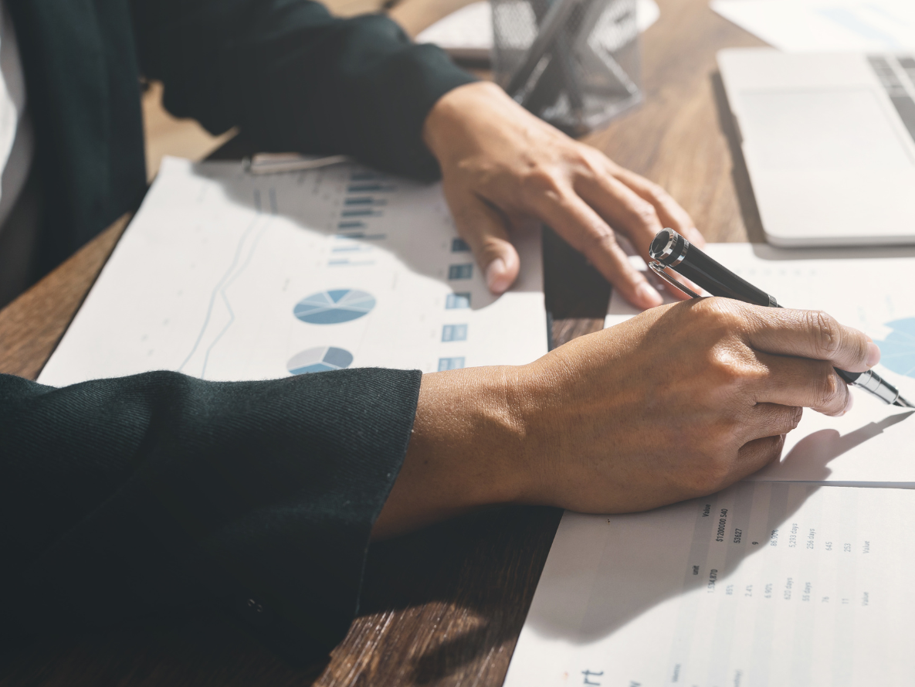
which is nearer, the white paper document at (298, 283) or the mesh pen holder at (568, 39)
A) the white paper document B) the mesh pen holder
Answer: A
What's the range from the camera to the black pen at (740, 289)?
A) 0.113 m B) 0.438 m C) 0.222 m
Answer: B
Please give distance of the black pen at (740, 289) from the mesh pen holder at (568, 39).
A) 0.286 m B) 0.149 m C) 0.548 m
Answer: A
